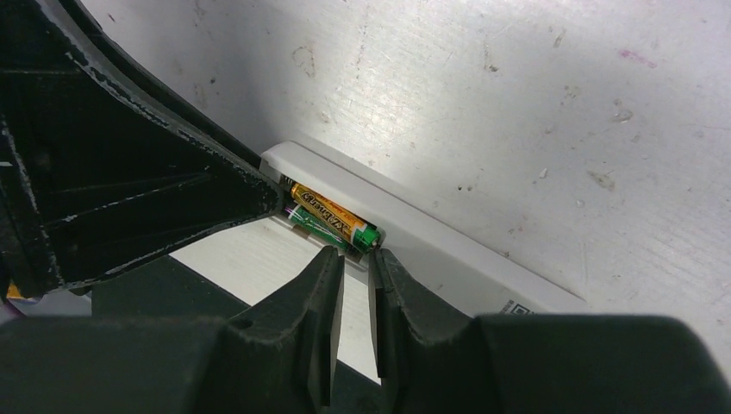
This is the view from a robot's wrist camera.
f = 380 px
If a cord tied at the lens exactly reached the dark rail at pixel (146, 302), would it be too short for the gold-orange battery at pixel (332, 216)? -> no
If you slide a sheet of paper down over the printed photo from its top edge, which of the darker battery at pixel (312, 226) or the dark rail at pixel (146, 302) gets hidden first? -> the darker battery
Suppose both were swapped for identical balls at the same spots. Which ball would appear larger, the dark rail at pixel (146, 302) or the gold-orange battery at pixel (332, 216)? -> the gold-orange battery
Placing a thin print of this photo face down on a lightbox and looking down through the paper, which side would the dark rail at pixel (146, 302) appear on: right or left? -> right
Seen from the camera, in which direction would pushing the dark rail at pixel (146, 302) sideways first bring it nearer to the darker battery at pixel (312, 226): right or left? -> right
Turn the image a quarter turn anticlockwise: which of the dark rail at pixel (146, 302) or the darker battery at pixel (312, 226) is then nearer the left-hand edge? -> the darker battery
